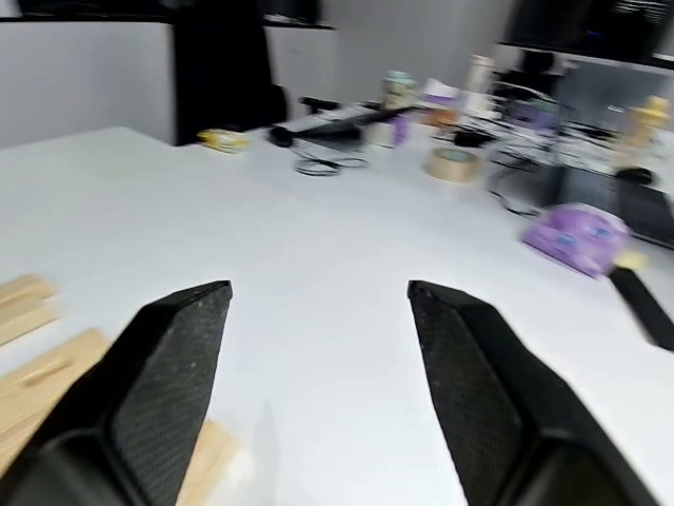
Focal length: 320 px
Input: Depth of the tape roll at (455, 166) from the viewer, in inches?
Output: 28.2in
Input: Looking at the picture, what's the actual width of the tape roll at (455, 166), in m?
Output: 0.104m
